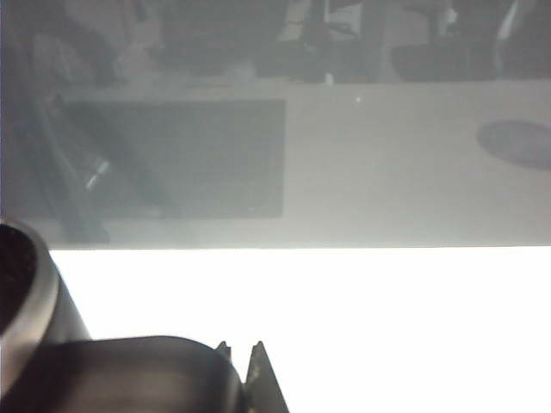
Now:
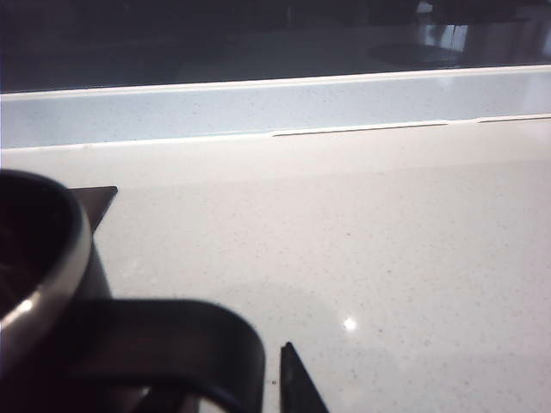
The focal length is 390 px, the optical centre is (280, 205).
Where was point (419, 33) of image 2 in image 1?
out of view
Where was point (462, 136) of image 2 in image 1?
out of view
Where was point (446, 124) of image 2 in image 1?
out of view
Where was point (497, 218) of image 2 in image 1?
out of view
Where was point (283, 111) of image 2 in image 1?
[421, 279]
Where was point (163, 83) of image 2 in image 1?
[307, 247]
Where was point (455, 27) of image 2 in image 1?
out of view
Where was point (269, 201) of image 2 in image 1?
out of view
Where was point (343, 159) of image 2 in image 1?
[487, 355]
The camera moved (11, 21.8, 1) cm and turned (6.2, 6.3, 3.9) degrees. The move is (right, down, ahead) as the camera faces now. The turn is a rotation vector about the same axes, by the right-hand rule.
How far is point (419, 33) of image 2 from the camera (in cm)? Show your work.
In image 1: out of view, so can't triangulate
Estimated depth ≈ 41.7 cm
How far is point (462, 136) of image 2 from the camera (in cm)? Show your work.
In image 1: out of view, so can't triangulate
Estimated depth ≈ 42.1 cm
